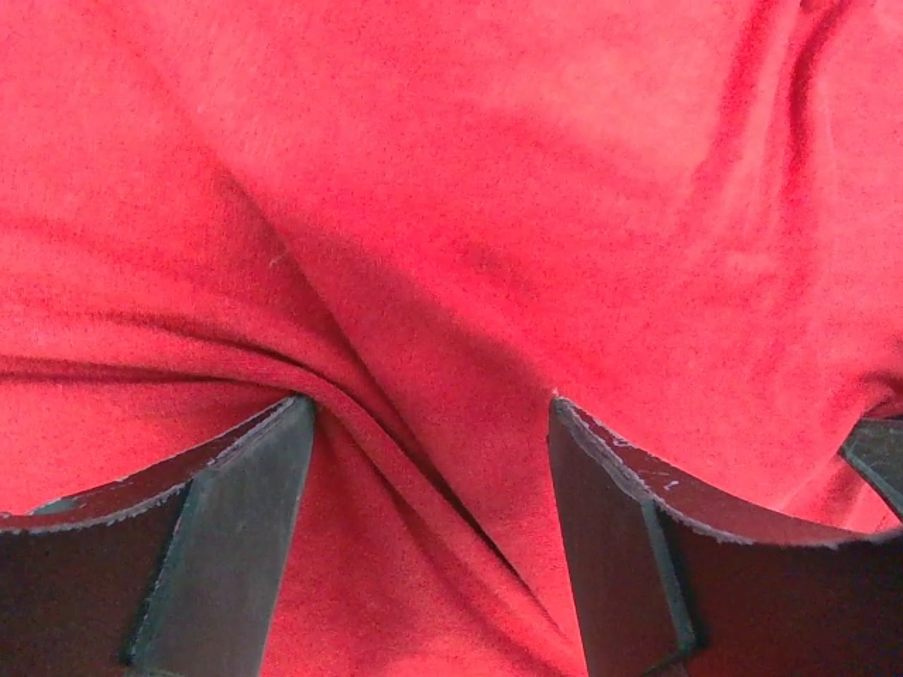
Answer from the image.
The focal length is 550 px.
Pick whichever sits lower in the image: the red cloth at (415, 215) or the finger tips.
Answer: The finger tips
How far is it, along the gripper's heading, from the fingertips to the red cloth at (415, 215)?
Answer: 0.050 meters
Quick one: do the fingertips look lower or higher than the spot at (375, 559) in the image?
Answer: Higher
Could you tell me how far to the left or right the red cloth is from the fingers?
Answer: Left: 0.005 meters
